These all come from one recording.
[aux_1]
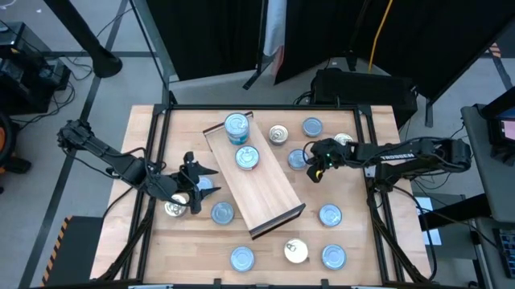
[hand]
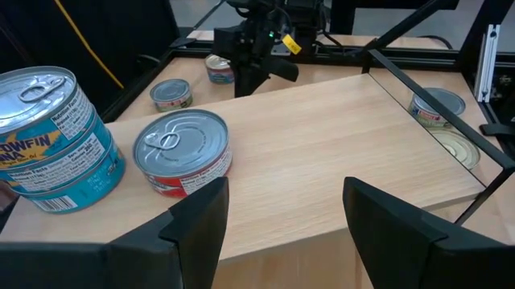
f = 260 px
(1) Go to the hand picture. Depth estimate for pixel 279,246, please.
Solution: ~204 millimeters.
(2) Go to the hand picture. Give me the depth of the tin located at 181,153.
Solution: ~231 millimeters.
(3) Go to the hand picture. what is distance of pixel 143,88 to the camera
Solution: ~639 millimeters.
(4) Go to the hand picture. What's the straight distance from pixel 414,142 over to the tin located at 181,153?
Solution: ~234 millimeters.
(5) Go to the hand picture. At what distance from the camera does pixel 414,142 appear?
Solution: ~270 millimeters.
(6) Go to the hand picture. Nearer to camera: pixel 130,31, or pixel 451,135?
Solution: Pixel 451,135.
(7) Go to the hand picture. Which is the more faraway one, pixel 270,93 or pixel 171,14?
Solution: Pixel 171,14.
